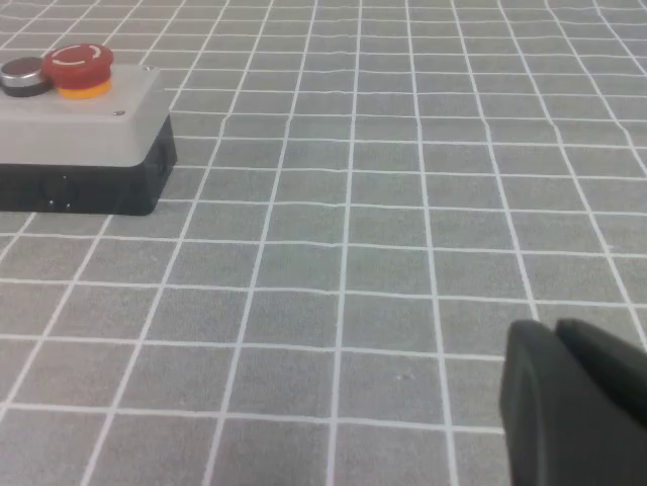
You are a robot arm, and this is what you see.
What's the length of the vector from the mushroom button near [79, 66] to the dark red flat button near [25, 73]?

31mm

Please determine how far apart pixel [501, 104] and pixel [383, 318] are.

243mm

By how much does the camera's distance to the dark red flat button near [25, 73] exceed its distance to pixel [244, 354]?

53mm

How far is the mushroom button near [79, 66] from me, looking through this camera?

338mm

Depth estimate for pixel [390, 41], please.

566mm

